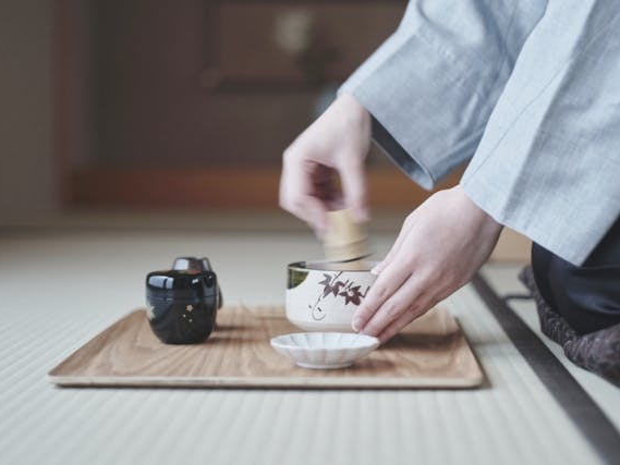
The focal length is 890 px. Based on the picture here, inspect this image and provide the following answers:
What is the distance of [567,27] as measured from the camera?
112 centimetres

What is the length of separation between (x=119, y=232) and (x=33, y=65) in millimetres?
1834

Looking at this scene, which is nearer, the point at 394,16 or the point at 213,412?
the point at 213,412

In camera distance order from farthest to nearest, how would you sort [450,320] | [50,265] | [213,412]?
[50,265] → [450,320] → [213,412]

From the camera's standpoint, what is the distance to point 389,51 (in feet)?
4.65

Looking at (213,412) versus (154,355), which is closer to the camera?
(213,412)

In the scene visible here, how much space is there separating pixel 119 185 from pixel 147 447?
5103 millimetres

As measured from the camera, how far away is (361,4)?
6.45 metres

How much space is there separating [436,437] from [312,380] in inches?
7.8

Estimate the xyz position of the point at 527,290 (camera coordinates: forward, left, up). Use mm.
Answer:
(2056, -507, -134)

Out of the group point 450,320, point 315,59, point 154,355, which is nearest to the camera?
point 154,355

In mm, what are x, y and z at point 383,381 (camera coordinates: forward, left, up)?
(1040, -86, -175)

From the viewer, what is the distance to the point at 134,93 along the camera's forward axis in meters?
6.41

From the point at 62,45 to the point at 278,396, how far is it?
4.76m

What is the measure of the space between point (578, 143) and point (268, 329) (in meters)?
0.56

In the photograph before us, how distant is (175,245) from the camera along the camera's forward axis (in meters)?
3.19

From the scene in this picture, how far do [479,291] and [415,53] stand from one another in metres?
0.75

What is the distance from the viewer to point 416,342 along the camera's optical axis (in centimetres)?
127

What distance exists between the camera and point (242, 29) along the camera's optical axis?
645 centimetres

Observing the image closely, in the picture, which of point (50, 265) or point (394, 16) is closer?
point (50, 265)

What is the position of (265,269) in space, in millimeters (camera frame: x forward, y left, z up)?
(2508, 126, -105)

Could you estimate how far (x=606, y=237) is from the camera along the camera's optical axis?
1.16m

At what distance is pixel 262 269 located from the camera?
2508mm
